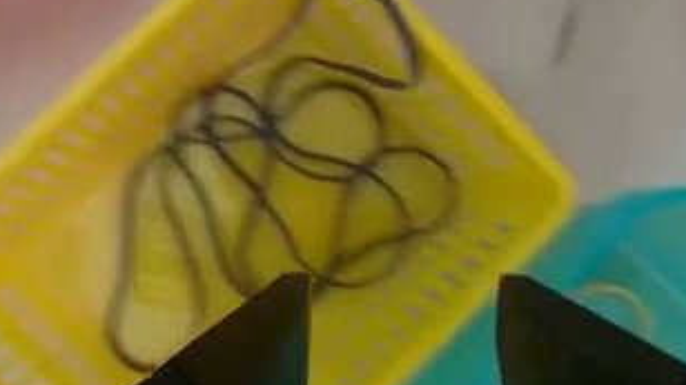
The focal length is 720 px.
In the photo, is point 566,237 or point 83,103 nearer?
point 83,103

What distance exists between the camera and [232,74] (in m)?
0.23

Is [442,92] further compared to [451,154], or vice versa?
[451,154]

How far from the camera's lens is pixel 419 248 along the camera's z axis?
24.2 cm

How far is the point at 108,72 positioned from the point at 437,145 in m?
0.11

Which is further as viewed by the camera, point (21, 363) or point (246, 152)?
point (246, 152)

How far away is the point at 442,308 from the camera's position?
19.8 cm

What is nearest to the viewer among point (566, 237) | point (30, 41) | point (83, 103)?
point (83, 103)

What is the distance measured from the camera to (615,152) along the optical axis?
255mm

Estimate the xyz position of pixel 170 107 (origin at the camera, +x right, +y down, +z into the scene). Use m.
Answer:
(-0.055, -0.027, 0.227)

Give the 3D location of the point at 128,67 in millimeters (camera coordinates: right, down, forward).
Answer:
(-55, -32, 183)

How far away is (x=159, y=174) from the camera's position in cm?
23.3

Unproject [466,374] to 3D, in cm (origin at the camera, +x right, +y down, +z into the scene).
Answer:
(4.2, 6.3, 25.0)

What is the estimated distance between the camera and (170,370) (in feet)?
0.24

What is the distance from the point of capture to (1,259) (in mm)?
216

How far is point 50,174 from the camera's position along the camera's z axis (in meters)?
0.20

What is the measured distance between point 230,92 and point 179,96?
1.8 cm

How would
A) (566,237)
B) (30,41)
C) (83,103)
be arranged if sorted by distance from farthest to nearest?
(566,237) > (30,41) > (83,103)

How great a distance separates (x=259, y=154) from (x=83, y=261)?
6.7 centimetres

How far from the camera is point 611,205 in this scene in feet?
0.82

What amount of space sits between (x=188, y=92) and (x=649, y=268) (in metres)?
0.17

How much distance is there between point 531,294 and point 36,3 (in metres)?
0.20

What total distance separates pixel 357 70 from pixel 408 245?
6.1 centimetres
